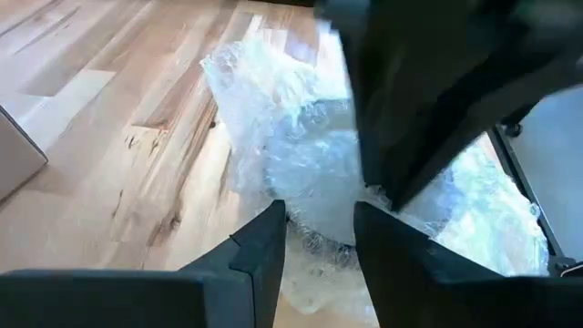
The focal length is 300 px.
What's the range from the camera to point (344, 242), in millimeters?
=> Depth: 117 mm.
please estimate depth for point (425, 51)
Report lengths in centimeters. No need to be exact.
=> Somewhere near 8 cm.
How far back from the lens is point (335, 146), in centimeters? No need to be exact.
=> I'd say 14 cm.
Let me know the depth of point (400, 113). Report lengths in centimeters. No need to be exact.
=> 10 cm.
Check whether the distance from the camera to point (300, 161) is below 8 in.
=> Yes.
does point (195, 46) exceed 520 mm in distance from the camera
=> No.
